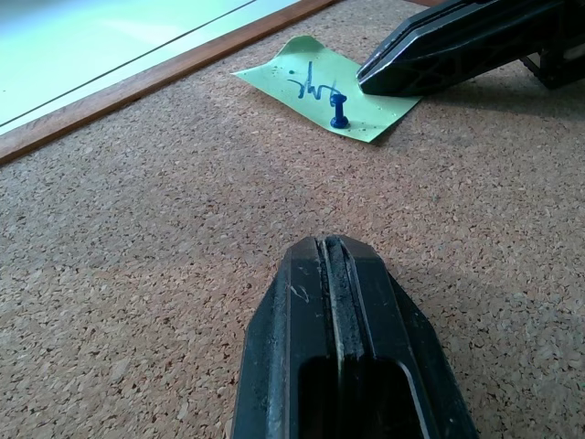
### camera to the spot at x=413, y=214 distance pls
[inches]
Roughly 4.7 in.

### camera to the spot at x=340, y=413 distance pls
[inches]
Roughly 2.4 in.

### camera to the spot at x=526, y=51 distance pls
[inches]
Roughly 5.6 in.

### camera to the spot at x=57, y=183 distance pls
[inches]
Roughly 5.4 in.

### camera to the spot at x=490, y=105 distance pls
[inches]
Roughly 6.2 in.

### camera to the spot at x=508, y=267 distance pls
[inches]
Roughly 4.2 in.

